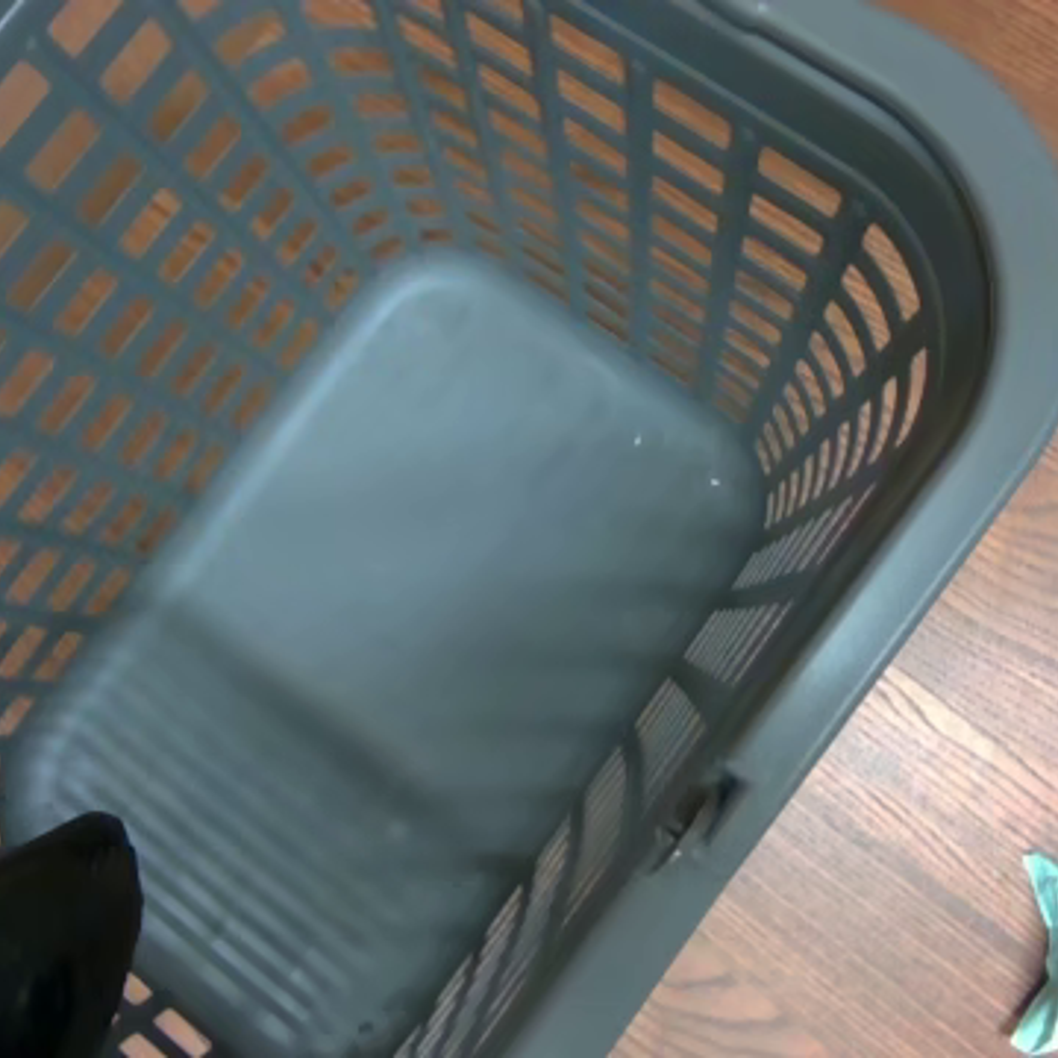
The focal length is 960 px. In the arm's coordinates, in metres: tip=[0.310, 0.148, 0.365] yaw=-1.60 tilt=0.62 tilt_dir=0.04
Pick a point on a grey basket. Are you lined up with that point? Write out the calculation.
Grey basket: pixel (371, 392)
Spot straight below the gripper: (652, 728)
Gap right in the image: about -0.140 m
Gap up in the image: about 0.162 m
Image right, in the arm's axes = (cos(yaw), sin(yaw)) = (cos(-1.60), sin(-1.60)) = (-0.029, -1.000)
Image up, in the arm's axes = (-sin(yaw), cos(yaw)) = (1.000, -0.029)
Move = gap right * image right + gap up * image up = -0.140 * (-0.029, -1.000) + 0.162 * (1.000, -0.029) = (0.166, 0.135) m
Target = tip + move = (0.310, 0.148) + (0.166, 0.135) = (0.476, 0.283) m
Distance to move = sqrt(0.166^2 + 0.135^2) = 0.214 m
Lined up (within 0.02 m)? 0.214 >= 0.02, so no
